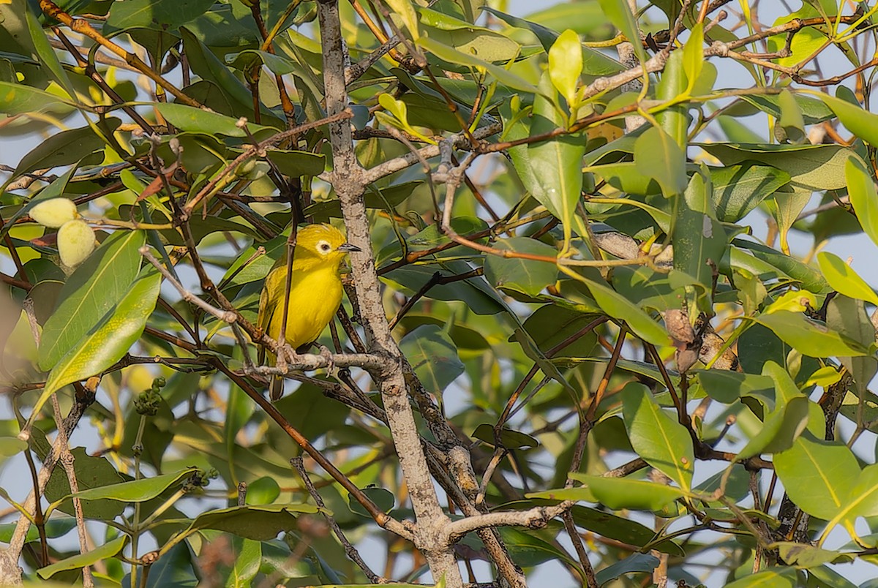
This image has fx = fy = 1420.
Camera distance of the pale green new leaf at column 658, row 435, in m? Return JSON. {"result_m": 0.743}
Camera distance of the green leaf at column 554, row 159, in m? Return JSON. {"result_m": 0.745}
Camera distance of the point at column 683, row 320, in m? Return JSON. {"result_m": 0.734}
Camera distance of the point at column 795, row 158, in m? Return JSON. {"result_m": 0.823}
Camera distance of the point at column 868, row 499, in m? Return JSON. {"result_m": 0.710}
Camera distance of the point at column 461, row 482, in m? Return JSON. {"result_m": 0.877}
